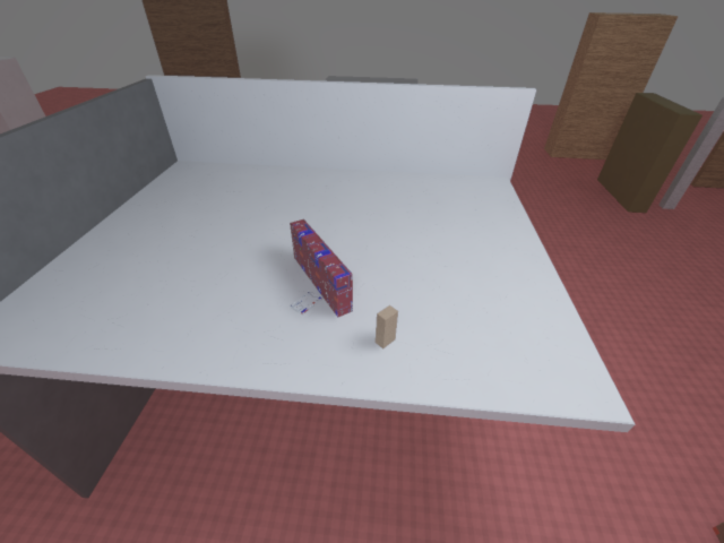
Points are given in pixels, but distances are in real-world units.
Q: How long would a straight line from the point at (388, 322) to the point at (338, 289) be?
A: Roughly 12 cm
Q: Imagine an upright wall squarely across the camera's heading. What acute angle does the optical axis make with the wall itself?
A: Roughly 51°
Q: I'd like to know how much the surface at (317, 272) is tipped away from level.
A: Roughly 90°
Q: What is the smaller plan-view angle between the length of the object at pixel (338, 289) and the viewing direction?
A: Roughly 31°
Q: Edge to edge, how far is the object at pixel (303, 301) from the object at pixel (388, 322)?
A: Roughly 16 cm
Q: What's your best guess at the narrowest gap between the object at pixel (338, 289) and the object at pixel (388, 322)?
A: Roughly 9 cm
